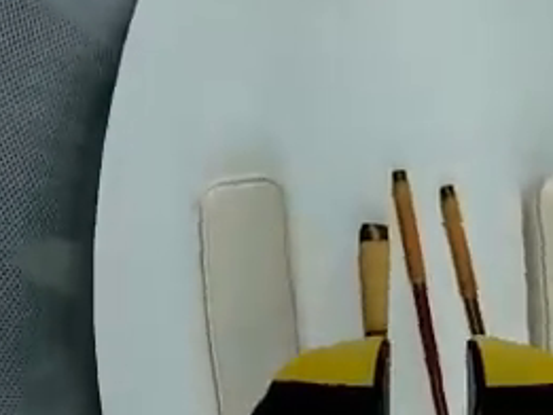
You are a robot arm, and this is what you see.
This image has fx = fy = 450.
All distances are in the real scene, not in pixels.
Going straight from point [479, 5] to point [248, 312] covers 0.24 m.
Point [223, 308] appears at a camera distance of 0.25 m.
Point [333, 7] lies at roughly 0.27 m from the camera.
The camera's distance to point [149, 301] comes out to 0.26 m.
